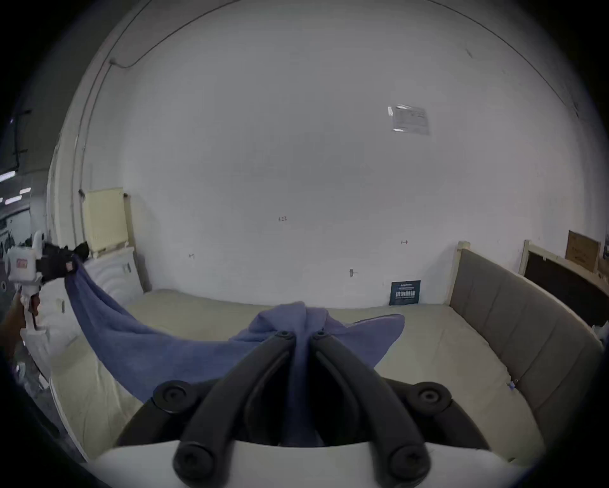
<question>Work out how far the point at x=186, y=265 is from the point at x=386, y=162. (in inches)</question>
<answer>52.5 in</answer>
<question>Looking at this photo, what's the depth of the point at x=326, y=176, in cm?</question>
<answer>80.6 cm</answer>
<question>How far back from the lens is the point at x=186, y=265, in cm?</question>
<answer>103.9 cm</answer>
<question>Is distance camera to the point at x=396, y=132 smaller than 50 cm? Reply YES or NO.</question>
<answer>NO</answer>
